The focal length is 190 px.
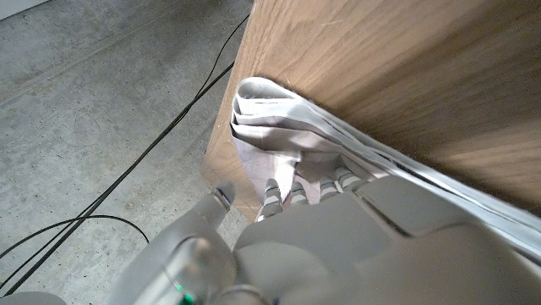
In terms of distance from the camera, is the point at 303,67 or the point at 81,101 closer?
the point at 303,67

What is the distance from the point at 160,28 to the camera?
3.211 feet

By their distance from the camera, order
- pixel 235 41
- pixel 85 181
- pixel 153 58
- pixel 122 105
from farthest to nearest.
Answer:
pixel 235 41, pixel 153 58, pixel 122 105, pixel 85 181

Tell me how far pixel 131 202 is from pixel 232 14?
1055 millimetres

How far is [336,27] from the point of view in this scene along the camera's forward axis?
0.113m

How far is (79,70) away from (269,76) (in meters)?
1.097

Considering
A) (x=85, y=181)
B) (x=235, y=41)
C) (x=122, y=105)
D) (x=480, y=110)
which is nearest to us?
(x=480, y=110)

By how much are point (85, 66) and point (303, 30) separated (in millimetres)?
1135

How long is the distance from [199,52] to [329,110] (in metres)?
1.051

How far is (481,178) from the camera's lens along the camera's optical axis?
0.386 feet

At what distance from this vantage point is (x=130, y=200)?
2.546 feet

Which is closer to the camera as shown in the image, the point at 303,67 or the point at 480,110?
the point at 480,110

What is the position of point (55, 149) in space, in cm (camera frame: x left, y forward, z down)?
(82.6, 73.6, -3.0)

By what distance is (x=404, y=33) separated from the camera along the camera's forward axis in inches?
3.77

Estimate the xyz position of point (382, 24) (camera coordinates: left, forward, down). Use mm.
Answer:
(-61, 99, -64)

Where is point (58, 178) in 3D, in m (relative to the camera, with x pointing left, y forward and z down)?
(0.794, 0.719, 0.072)

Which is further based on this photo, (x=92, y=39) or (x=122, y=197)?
(x=92, y=39)

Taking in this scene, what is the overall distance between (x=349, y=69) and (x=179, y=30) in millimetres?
1166

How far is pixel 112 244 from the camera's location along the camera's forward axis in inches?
28.88

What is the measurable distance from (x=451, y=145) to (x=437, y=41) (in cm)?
6.1

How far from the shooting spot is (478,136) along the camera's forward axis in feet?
0.350

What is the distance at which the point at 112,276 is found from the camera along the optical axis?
0.716 meters

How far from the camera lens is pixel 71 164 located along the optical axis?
0.739 meters
